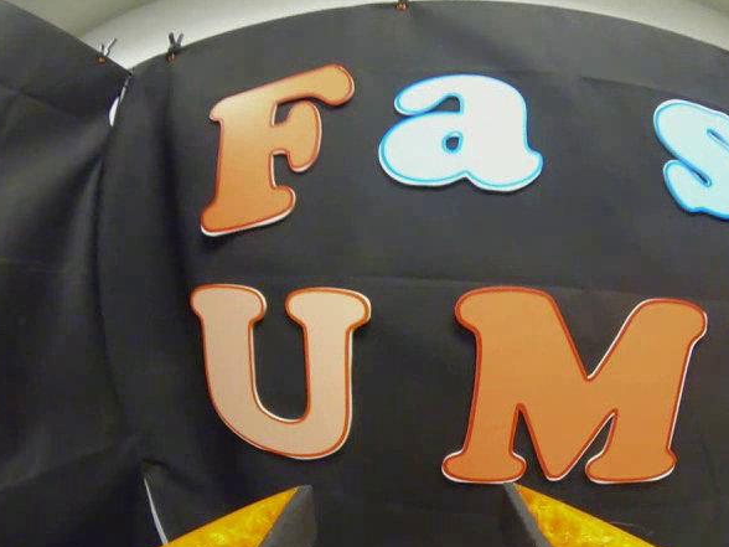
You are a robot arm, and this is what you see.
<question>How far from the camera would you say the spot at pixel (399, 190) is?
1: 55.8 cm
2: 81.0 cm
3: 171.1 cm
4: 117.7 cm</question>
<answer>1</answer>
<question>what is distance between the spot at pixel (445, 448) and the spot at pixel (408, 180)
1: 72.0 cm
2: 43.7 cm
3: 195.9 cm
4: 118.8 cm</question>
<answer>2</answer>
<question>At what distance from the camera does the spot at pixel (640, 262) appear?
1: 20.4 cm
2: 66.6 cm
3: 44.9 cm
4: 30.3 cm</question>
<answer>3</answer>
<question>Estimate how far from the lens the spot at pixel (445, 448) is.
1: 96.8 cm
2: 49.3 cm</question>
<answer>2</answer>
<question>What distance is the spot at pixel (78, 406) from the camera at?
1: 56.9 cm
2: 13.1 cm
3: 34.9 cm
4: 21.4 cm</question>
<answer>1</answer>
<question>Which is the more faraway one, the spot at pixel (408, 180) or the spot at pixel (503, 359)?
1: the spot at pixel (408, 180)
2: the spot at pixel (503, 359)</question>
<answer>1</answer>
